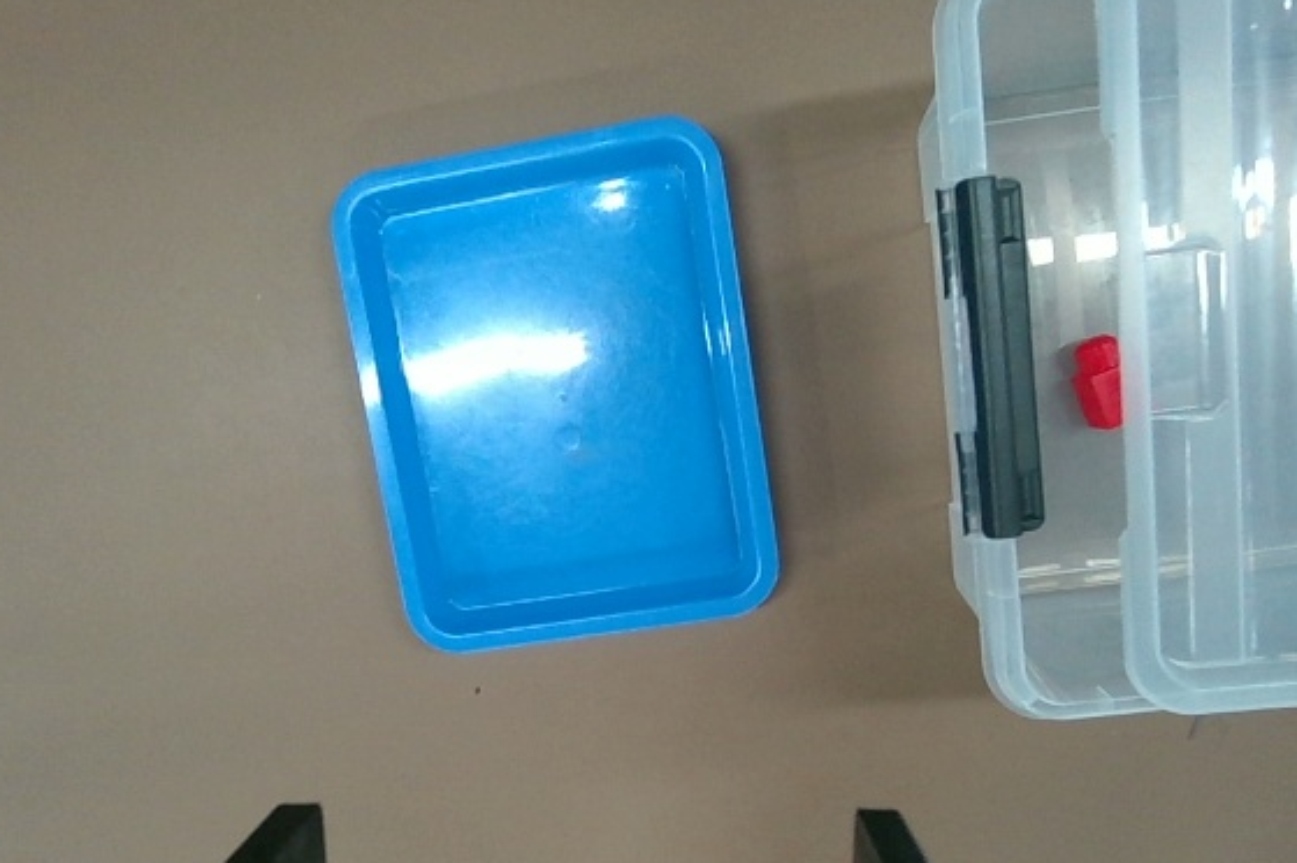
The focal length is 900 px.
The estimated width of the blue tray is 0.262 meters.
The distance from the camera to the blue tray is 0.631 meters.
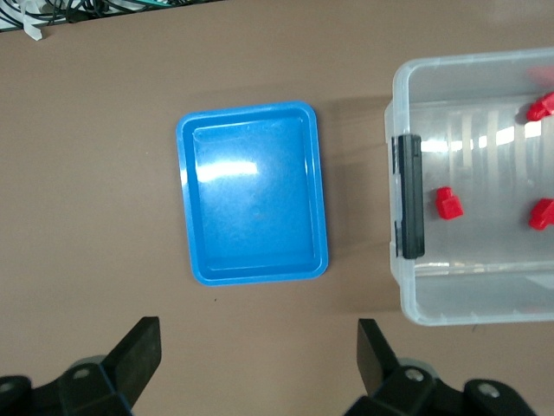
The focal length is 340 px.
The estimated width of the red block is 0.039 meters.
The distance from the camera to the red block is 0.598 meters.
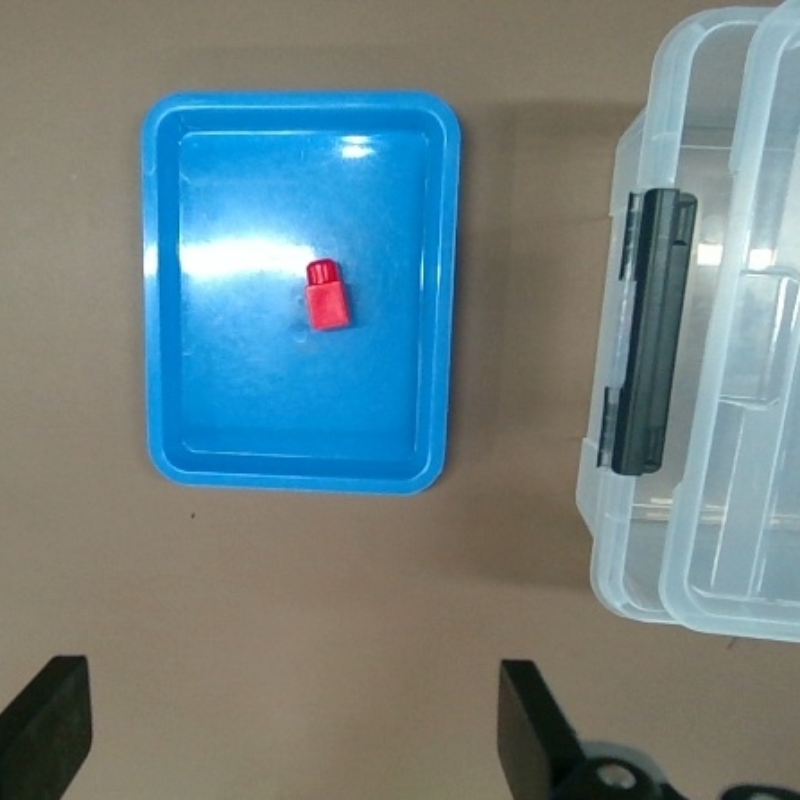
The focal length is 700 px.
The estimated width of the black latch is 0.032 meters.
The distance from the camera to the red block is 0.585 meters.
